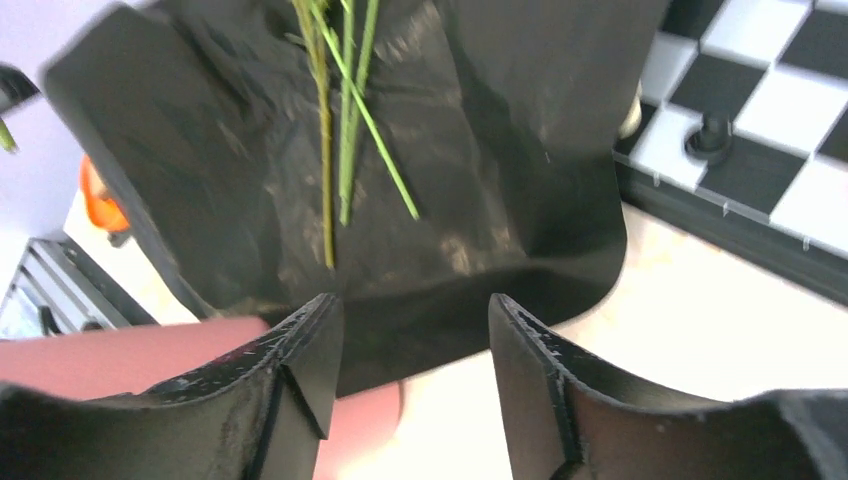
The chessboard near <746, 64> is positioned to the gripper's right.
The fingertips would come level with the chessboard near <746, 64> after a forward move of 13.2cm.
